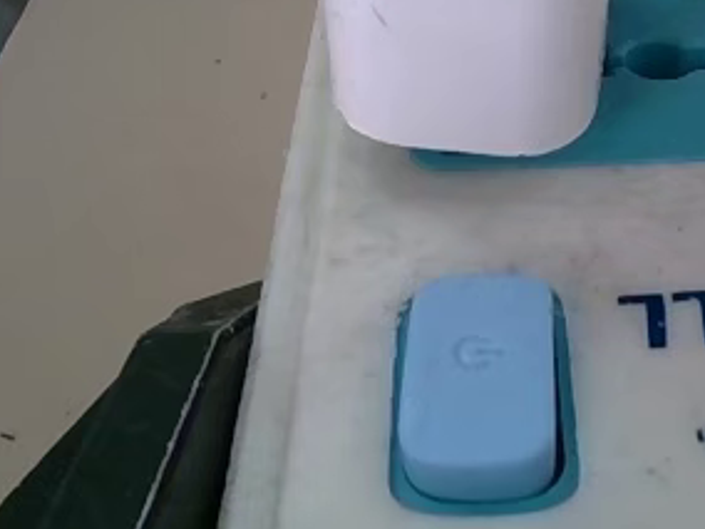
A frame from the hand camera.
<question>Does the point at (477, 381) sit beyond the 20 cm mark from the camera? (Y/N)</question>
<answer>N</answer>
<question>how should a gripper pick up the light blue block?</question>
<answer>grip it gently by its sides and lift it straight up so it doesn't catch on the edge of the recess.</answer>
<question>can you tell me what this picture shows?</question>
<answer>it's a close view of a whitish board with a light blue rounded block in a teal recess, a white rounded object above it, some dark blue lettering at the right, and a dark green piece at the lower left over a tan surface.</answer>
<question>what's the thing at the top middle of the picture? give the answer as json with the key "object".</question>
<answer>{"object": "white rounded object"}</answer>
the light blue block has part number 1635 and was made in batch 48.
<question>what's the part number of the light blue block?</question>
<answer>its part number is 1635.</answer>
